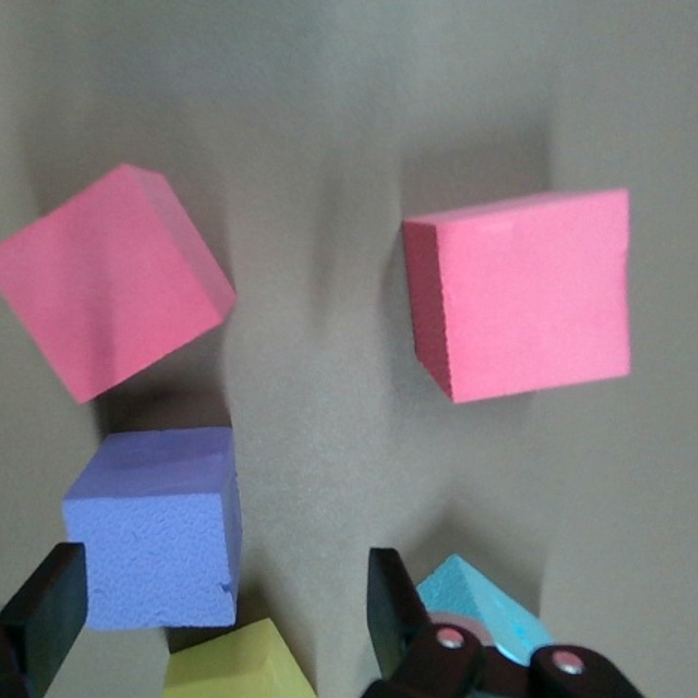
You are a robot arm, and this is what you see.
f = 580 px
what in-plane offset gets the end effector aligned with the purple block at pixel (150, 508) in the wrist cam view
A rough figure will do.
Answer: 31 mm to the left; 6 mm up
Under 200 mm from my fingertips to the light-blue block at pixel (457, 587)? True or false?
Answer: true
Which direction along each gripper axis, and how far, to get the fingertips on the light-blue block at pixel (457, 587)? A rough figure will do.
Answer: 98 mm to the right; 47 mm down; 95 mm forward
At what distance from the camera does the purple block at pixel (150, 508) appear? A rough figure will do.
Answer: 211 mm
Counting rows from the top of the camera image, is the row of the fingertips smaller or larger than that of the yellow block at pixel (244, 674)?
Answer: smaller
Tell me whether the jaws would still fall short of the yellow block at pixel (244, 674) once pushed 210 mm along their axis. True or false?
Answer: false
